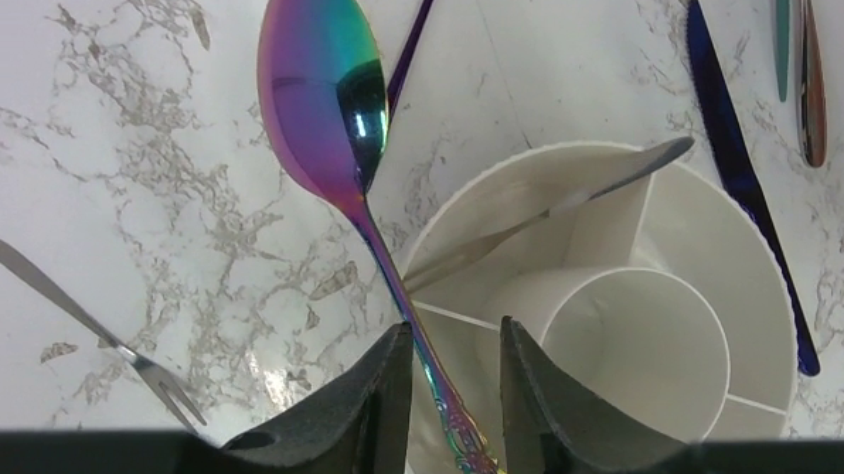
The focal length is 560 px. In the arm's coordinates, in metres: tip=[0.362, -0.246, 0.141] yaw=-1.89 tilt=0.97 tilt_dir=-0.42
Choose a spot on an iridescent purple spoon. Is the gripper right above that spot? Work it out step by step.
Iridescent purple spoon: at (322, 95)
Going straight down, the gripper lands at: (421, 327)
Offset right in the picture ≈ -0.038 m
Offset up in the picture ≈ 0.074 m
Picture right, in the arm's axes = (cos(yaw), sin(yaw)) = (cos(-1.89), sin(-1.89)) = (-0.314, -0.949)
Picture up, in the arm's axes = (-sin(yaw), cos(yaw)) = (0.949, -0.314)
Move = offset right × picture right + offset up × picture up = -0.038 × (-0.314, -0.949) + 0.074 × (0.949, -0.314) = (0.082, 0.013) m
Target = tip + move = (0.362, -0.246) + (0.082, 0.013) = (0.444, -0.233) m
Length of the move = √(0.082² + 0.013²) = 0.083 m
Lined up (within 0.02 m)? 0.083 ≥ 0.02, so no
